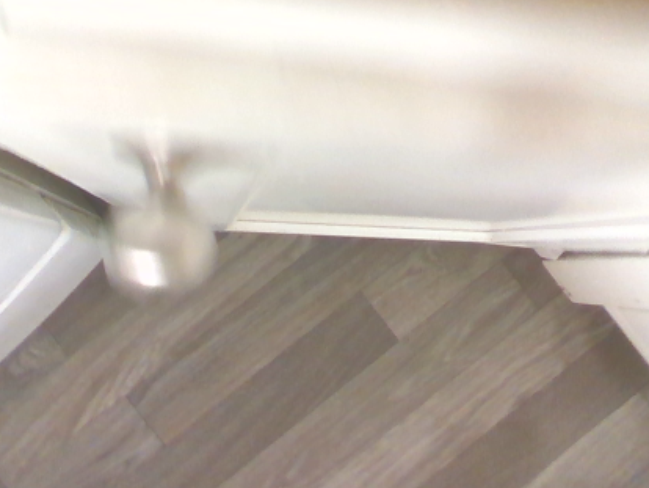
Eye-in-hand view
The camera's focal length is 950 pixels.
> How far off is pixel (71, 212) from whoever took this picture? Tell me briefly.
Maybe 70.7 centimetres.
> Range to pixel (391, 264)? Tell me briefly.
Somewhere near 98.8 centimetres.
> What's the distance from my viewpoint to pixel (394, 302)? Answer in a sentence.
Its depth is about 98.8 centimetres.
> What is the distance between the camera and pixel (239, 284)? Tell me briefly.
Looks like 96.9 centimetres.
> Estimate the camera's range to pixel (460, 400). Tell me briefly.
Looks like 99.4 centimetres.
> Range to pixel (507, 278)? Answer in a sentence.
The camera is 100.1 centimetres from pixel (507, 278).
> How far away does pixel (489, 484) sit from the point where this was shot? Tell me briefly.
Roughly 99.6 centimetres from the viewpoint.
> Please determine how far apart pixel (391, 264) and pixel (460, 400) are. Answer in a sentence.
It's about 15.8 centimetres.
